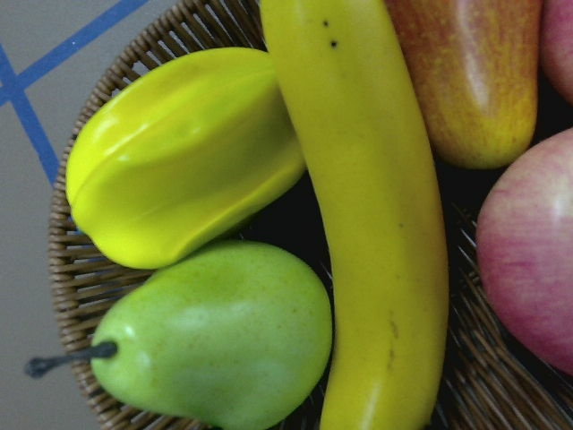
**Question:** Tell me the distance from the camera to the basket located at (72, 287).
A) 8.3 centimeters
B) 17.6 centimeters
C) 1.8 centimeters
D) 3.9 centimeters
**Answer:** B

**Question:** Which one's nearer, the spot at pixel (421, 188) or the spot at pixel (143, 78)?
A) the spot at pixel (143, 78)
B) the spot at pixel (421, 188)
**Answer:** B

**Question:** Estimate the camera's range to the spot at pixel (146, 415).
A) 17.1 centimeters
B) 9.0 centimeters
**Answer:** A

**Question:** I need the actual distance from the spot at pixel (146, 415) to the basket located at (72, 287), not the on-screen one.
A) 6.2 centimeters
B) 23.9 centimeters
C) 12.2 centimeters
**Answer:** A

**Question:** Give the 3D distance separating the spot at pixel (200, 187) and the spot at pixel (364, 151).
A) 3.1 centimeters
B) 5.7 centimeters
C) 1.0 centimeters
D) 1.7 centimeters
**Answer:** B

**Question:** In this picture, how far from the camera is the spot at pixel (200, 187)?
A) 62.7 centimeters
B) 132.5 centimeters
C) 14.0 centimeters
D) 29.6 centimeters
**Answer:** C

